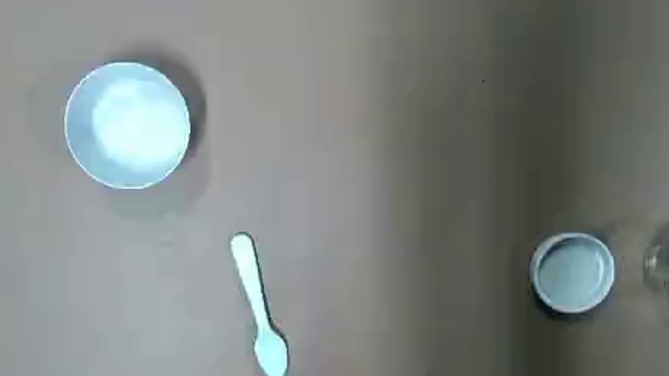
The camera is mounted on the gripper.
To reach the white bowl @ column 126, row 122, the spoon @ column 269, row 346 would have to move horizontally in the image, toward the left.
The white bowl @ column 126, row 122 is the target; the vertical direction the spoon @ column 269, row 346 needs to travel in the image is up.
